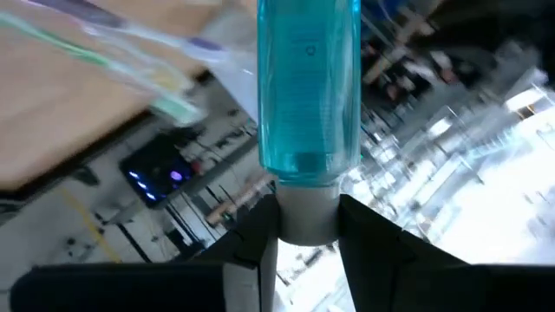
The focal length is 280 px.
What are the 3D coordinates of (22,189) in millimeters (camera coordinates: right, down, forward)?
(-396, 49, 427)

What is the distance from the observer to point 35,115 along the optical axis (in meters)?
0.338

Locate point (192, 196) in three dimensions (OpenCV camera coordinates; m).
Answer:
(-0.887, 0.400, 2.885)

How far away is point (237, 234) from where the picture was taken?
0.071 meters

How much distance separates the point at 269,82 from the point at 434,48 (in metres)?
0.246

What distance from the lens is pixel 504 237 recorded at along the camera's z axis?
10.004 feet

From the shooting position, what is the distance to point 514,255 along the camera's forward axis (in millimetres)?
2916

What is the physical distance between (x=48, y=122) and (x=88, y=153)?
119mm

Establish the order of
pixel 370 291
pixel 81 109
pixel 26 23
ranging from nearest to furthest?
pixel 370 291, pixel 26 23, pixel 81 109

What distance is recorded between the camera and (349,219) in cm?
8.4

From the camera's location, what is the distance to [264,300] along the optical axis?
6.6cm

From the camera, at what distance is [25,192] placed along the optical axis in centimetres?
43.1

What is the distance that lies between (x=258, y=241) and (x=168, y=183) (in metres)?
2.728

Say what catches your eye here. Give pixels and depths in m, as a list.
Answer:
- teal tube (308, 87): 0.080 m

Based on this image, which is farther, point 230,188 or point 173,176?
point 230,188

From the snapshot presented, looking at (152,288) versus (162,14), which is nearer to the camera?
(152,288)

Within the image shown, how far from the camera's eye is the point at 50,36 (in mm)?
273

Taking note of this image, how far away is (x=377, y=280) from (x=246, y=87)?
0.350 meters
